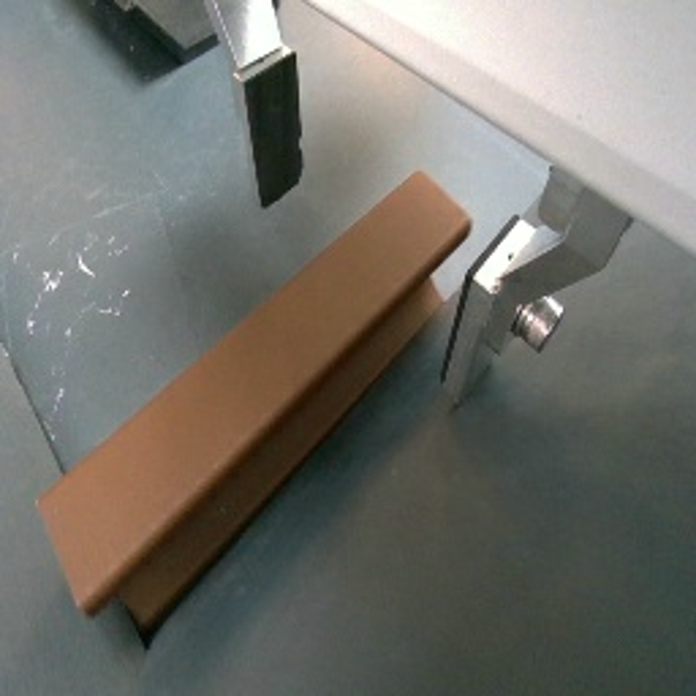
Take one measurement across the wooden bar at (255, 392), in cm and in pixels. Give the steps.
Physical size ≈ 4.5 cm
Opposite edges: (213, 350), (309, 446)
Size in pixels = sqrt((309 - 213)^2 + (446 - 350)^2) = 136 px
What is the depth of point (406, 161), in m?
0.237
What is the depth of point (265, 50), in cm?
14.6
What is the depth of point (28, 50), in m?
0.268
